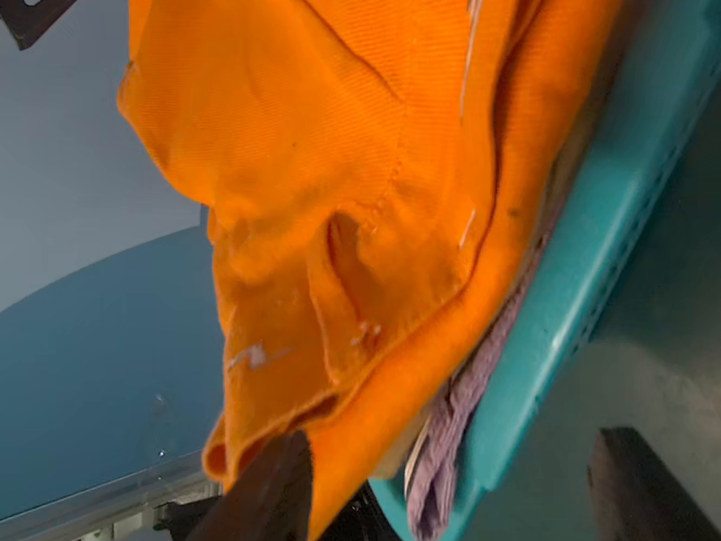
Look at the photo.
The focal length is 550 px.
range to the point at (528, 305)	14.5cm
further back: the point at (108, 253) or the point at (639, 148)	The point at (108, 253)
range to the point at (667, 352)	21.7cm
the point at (68, 370) observed depth	65.9cm
distance between the point at (68, 370) and the point at (639, 148)	67.2cm
the point at (210, 49) or the point at (322, 453) farther away	The point at (210, 49)
